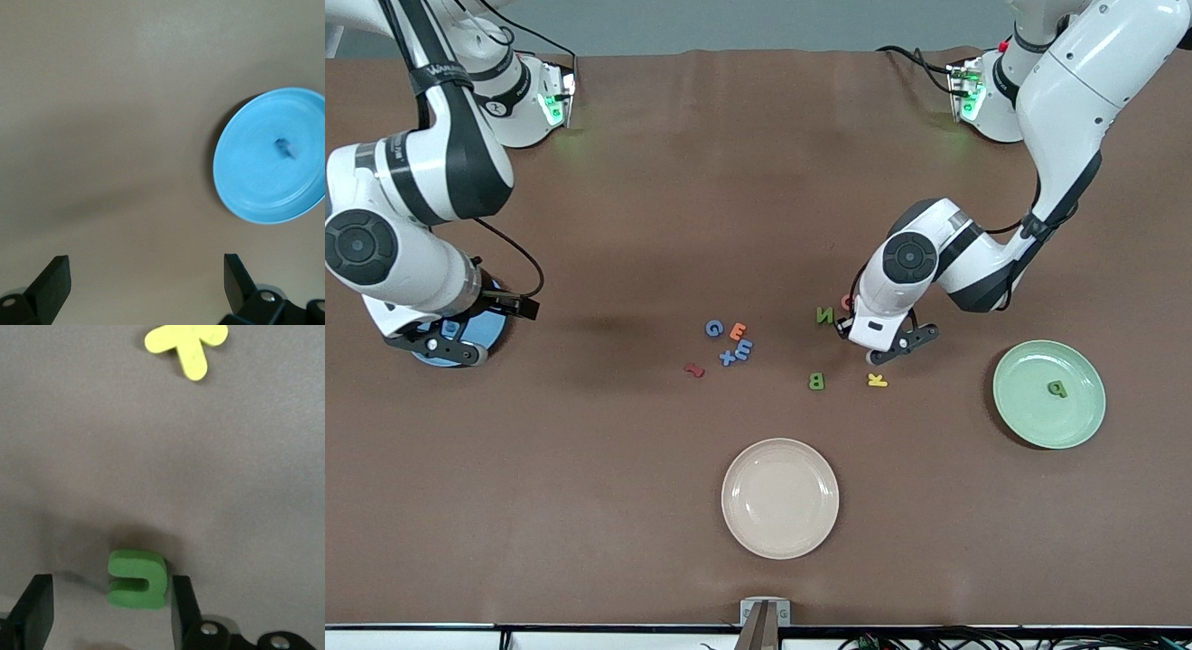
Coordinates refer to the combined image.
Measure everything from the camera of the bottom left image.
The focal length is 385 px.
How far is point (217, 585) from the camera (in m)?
0.16
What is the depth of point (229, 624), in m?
0.17
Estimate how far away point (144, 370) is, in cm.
14.1
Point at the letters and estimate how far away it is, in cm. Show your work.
Location: (139, 578)
Edges: (138, 550), (138, 608)
Span in pixels = 608 - 550 = 58 px
Physical span: about 2.4 cm
Depth = focal length * physical span / span in pixels = 385 * 2.4 / 58 = 15.9 cm
